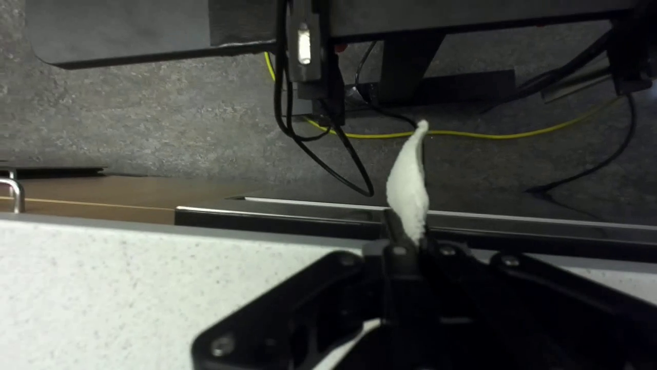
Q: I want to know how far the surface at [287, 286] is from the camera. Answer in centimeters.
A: Somewhere near 10.8 cm.
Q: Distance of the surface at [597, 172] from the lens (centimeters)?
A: 102.9 cm from the camera.
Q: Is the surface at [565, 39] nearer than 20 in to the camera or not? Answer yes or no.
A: No
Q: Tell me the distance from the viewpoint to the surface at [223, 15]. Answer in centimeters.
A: That's 23.0 cm.
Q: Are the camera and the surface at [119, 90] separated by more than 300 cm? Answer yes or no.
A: No
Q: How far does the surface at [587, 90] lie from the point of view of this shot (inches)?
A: Approximately 40.5 in.
